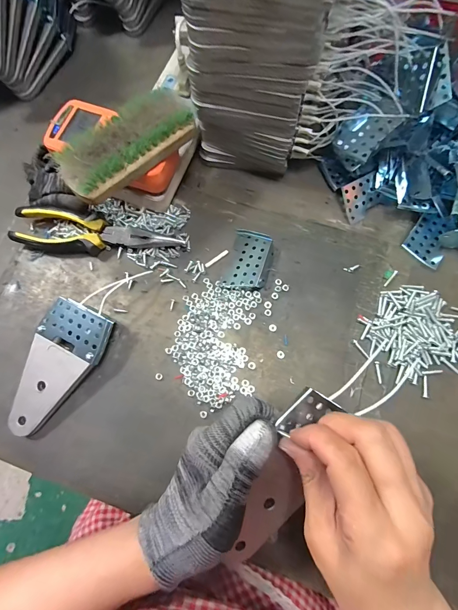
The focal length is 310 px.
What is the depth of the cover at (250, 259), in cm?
34.0
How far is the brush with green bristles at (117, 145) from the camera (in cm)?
28.7
